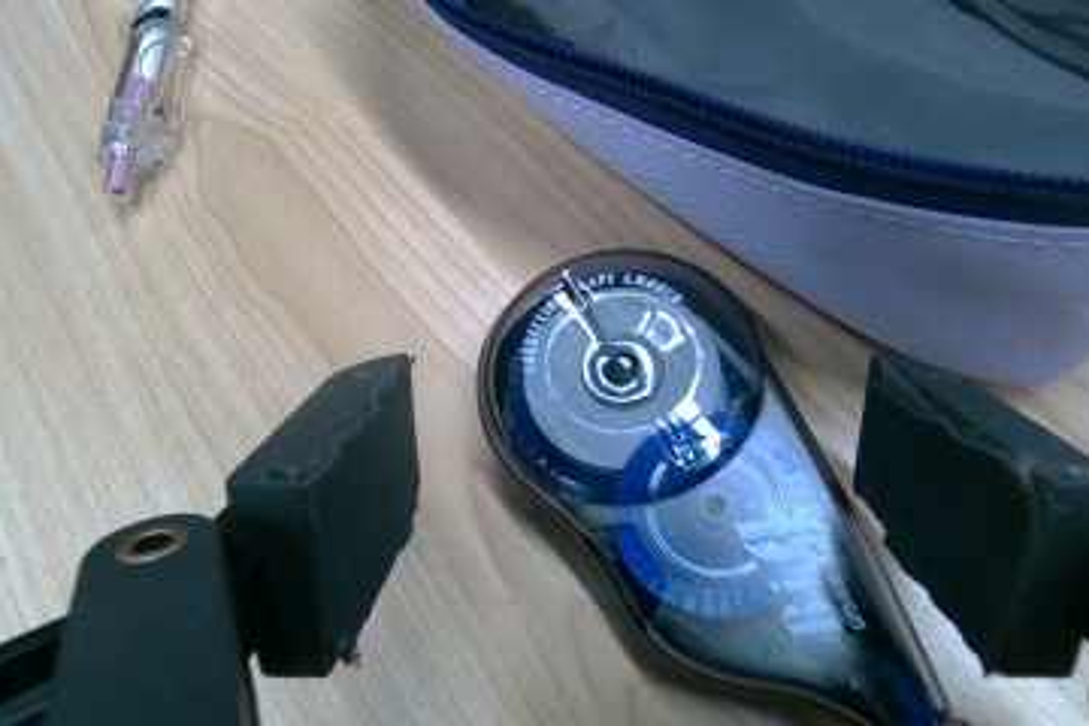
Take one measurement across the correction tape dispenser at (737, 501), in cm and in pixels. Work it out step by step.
Physical span ≈ 3.7 cm
Edges: (605, 573), (820, 457)
Span in pixels = sqrt((820 - 605)^2 + (573 - 457)^2) = 244 px
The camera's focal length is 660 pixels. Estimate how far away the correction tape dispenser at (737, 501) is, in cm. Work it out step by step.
Depth = focal length * physical span / span in pixels = 660 * 3.7 / 244 = 10.0 cm
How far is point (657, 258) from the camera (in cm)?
11.8
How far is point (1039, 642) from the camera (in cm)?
6.6
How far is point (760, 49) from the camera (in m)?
0.149
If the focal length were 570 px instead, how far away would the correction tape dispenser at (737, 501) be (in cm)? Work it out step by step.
Depth = focal length * physical span / span in pixels = 570 * 3.7 / 244 = 8.6 cm
